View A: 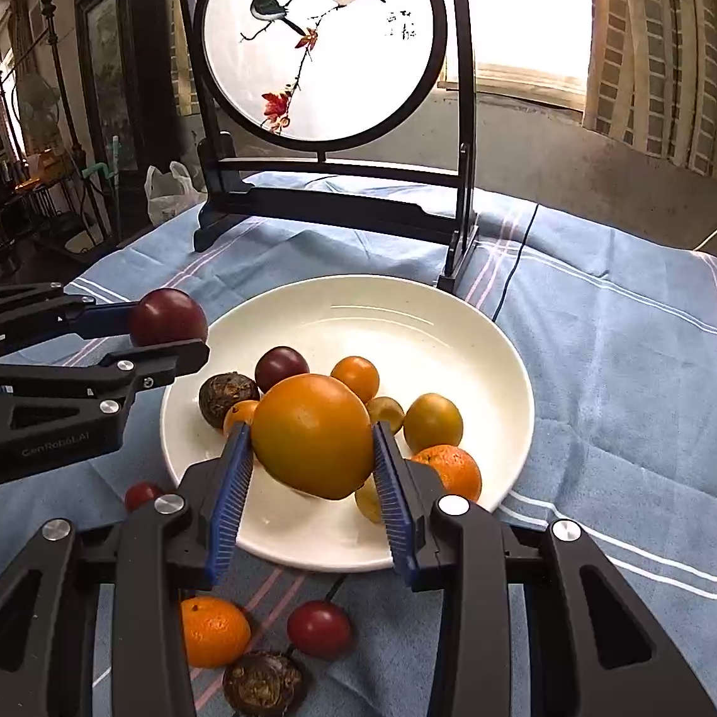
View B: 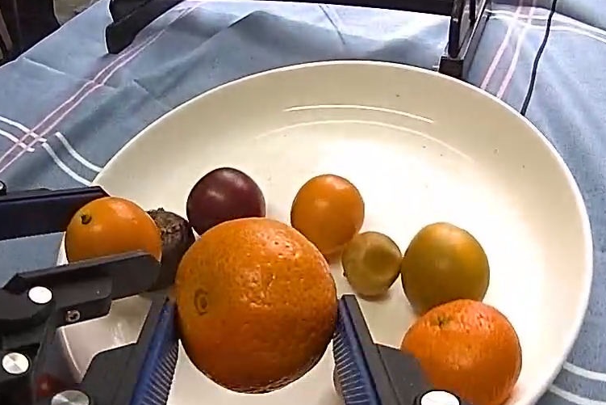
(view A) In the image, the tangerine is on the left.
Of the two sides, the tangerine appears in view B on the right.
